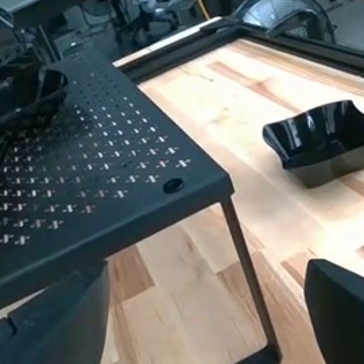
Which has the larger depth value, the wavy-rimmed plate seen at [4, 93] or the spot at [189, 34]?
Between the wavy-rimmed plate seen at [4, 93] and the spot at [189, 34], the one lying at greater depth is the spot at [189, 34].
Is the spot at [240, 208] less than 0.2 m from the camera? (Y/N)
N
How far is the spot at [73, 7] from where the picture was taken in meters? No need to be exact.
From the look of it, the spot at [73, 7] is 1.13 m from the camera.
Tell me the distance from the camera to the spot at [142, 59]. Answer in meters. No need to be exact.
The spot at [142, 59] is at a depth of 0.80 m.
